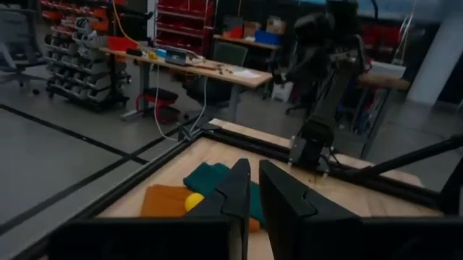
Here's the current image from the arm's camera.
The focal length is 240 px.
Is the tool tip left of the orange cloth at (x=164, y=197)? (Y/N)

N

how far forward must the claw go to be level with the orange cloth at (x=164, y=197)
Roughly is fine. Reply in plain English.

About 326 millimetres.

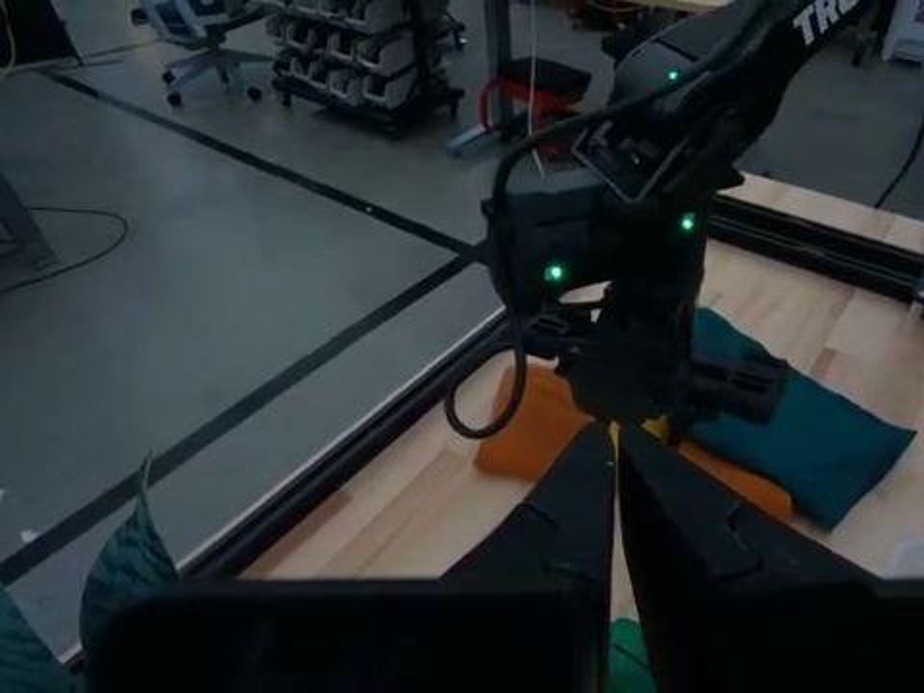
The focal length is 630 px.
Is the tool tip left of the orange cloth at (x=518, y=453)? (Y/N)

N

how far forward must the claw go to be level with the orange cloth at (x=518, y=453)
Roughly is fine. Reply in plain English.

About 329 millimetres.

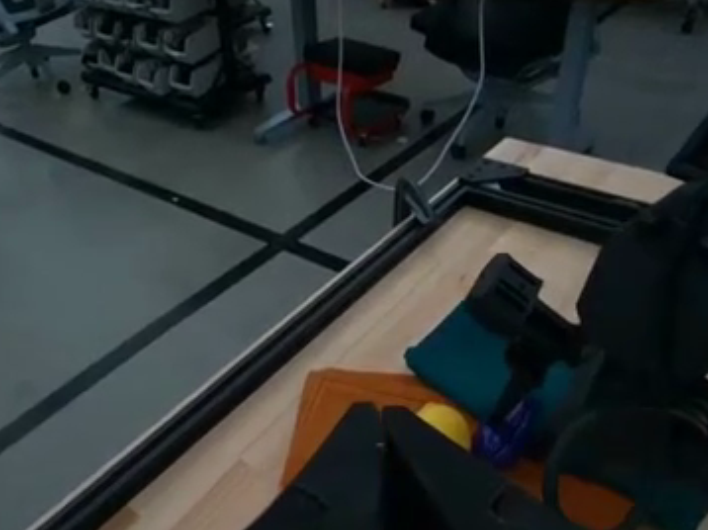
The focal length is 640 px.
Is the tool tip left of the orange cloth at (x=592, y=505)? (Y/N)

Y

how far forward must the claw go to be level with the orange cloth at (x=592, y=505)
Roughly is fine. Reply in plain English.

About 252 millimetres.

